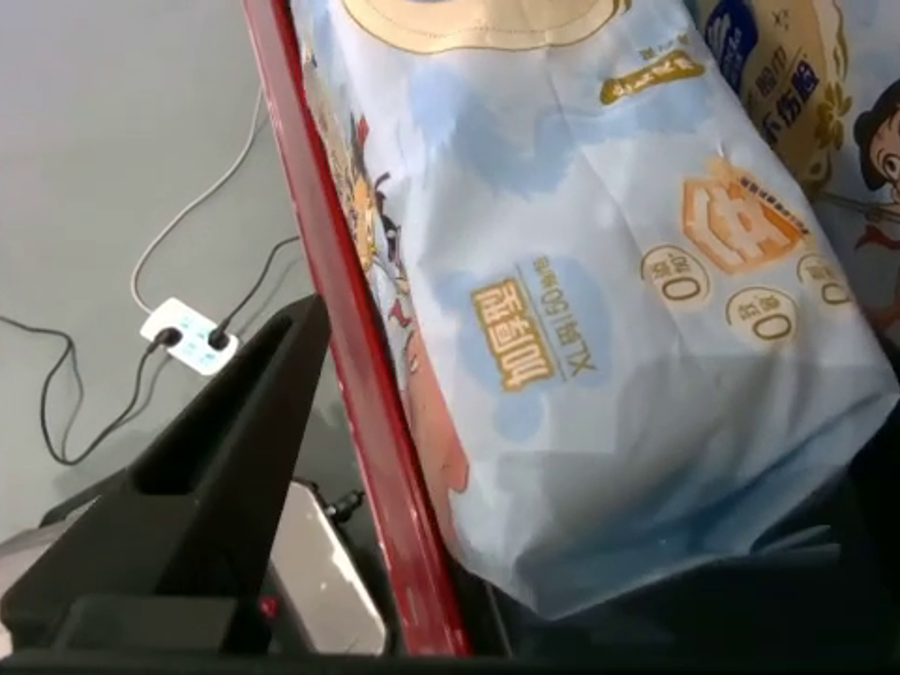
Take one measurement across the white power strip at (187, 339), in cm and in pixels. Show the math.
Physical size ≈ 9.1 cm
Endpoints: (177, 357), (203, 316)
Apparent size = √((203 - 177)² + (357 - 316)²) = 49 px
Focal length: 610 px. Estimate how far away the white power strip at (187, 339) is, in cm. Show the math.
Distance = focal length × physical size / apparent size = 610 × 9.1 / 49 = 113.3 cm
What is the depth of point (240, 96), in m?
1.352
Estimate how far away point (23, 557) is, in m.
0.796
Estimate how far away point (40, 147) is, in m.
1.342
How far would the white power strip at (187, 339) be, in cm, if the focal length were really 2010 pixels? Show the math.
Distance = focal length × physical size / apparent size = 2010 × 9.1 / 49 = 373.3 cm
